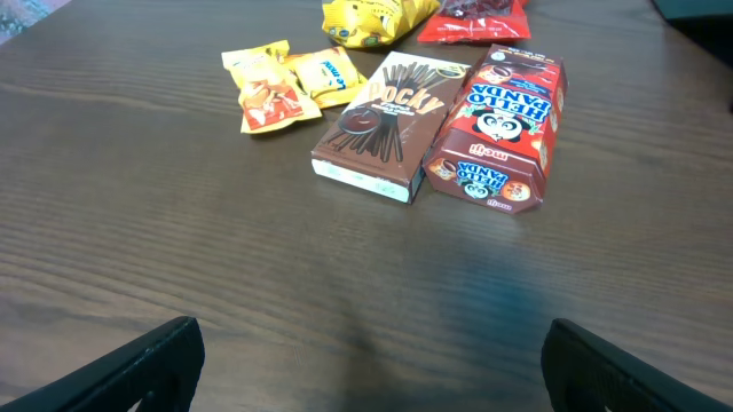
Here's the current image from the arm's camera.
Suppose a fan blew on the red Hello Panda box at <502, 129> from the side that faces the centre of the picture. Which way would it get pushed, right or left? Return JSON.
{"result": "right"}

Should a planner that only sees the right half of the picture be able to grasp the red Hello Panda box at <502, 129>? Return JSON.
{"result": "yes"}

